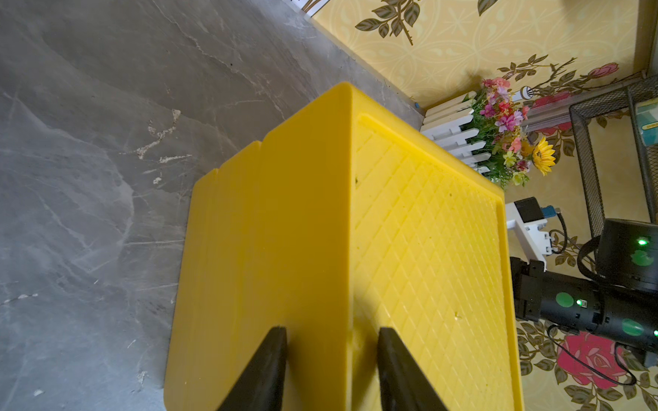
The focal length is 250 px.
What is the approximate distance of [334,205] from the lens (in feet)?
0.288

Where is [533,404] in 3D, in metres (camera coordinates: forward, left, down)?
(0.608, -0.490, 0.447)

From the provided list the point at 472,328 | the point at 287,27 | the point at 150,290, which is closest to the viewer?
the point at 472,328

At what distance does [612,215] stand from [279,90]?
751 mm

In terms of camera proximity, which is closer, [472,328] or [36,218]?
[472,328]

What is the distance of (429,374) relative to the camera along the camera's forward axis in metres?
0.106

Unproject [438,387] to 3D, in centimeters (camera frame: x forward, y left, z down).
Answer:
(10.9, -4.7, 7.3)

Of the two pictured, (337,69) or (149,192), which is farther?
(337,69)

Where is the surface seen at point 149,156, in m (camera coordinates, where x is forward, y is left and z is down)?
(0.232, 0.169, -0.044)

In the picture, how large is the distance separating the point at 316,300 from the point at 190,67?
0.286 metres

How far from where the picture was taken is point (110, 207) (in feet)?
0.691

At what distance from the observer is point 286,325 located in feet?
0.313

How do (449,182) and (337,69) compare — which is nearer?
(449,182)

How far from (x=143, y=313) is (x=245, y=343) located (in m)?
0.163

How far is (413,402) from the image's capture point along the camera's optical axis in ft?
0.205

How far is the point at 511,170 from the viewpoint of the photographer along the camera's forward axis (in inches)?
21.00

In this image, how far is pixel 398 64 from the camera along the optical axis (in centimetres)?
51.0

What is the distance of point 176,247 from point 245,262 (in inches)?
5.98

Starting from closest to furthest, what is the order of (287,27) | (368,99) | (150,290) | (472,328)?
(368,99)
(472,328)
(150,290)
(287,27)

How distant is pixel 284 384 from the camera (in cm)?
9.1

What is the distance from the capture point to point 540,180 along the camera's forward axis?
0.650 meters

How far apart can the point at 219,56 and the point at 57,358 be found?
11.71 inches

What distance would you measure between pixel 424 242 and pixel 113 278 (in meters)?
0.246
